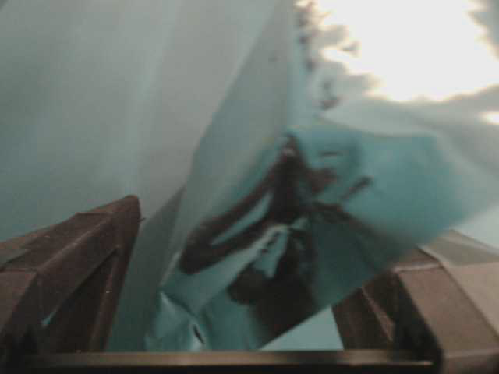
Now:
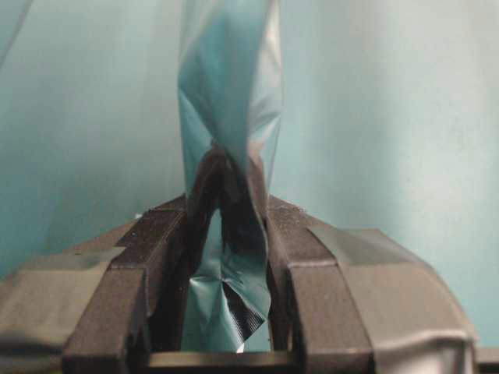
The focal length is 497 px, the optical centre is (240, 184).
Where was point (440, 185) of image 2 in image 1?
hidden
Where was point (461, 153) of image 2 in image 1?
hidden
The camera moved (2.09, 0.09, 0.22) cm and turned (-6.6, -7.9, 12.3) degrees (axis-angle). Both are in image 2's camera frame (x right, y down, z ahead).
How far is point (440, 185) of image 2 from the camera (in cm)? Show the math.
Same point in image 1: hidden, so can't triangulate
Depth by eye ≈ 14.4 cm
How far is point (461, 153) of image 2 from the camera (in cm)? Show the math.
Same point in image 1: hidden, so can't triangulate
Depth by eye ≈ 15.0 cm
